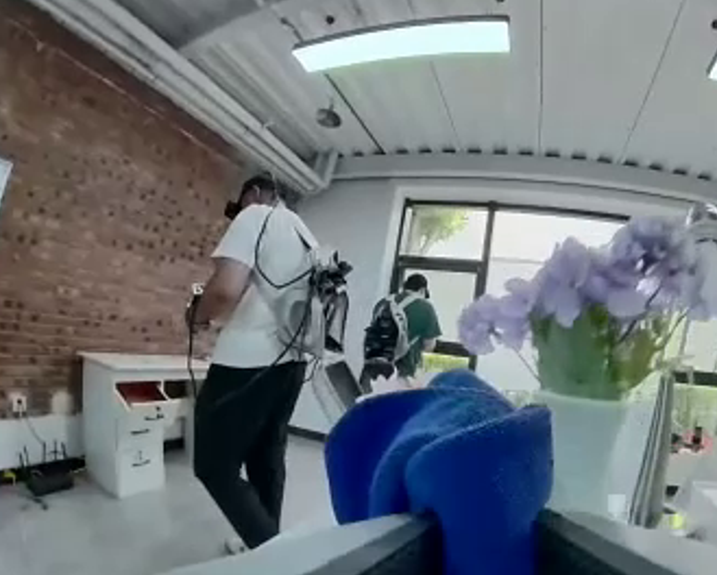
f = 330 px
- nearest pick (point x=295, y=434, the pot near x=589, y=449): pot near x=589, y=449
- closer to viewer point x=511, y=369 vs the cloth near x=456, y=515: cloth near x=456, y=515
- more distant of point x=393, y=268 / point x=561, y=295: point x=393, y=268
